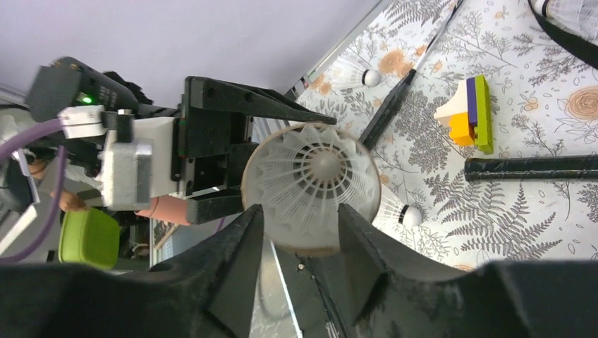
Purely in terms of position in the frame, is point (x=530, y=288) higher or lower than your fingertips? Lower
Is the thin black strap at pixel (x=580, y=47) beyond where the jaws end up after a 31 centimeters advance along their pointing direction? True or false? False
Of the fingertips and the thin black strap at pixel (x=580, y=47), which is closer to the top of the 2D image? The thin black strap at pixel (x=580, y=47)
